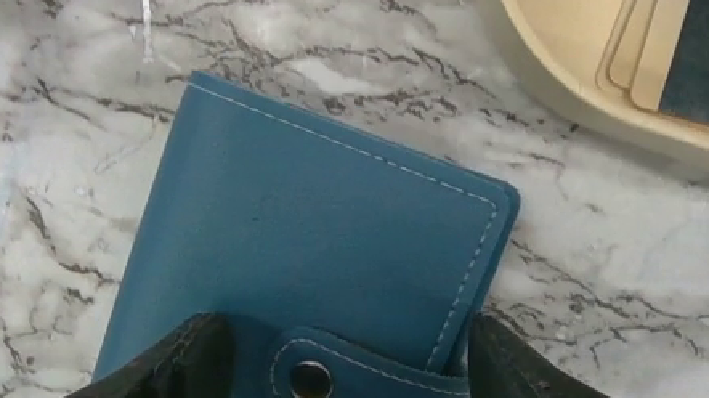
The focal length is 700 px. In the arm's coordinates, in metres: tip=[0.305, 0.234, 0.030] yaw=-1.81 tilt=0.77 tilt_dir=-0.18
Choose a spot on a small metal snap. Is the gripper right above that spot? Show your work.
Small metal snap: pixel (313, 382)
Where the gripper would land: (346, 330)
Offset right in the picture ≈ -0.008 m
Offset up in the picture ≈ -0.011 m
Picture right, in the arm's axes = (cos(yaw), sin(yaw)) = (cos(-1.81), sin(-1.81)) = (-0.237, -0.972)
Picture up, in the arm's axes = (-sin(yaw), cos(yaw)) = (0.972, -0.237)
Move = offset right * picture right + offset up * picture up = -0.008 * (-0.237, -0.972) + (-0.011) * (0.972, -0.237) = (-0.009, 0.010) m
New position = tip + move = (0.305, 0.234) + (-0.009, 0.010) = (0.296, 0.244) m
Distance to move = sqrt((-0.009)^2 + 0.010^2) = 0.013 m
Lined up (within 0.02 m)? 0.013 < 0.02, so yes
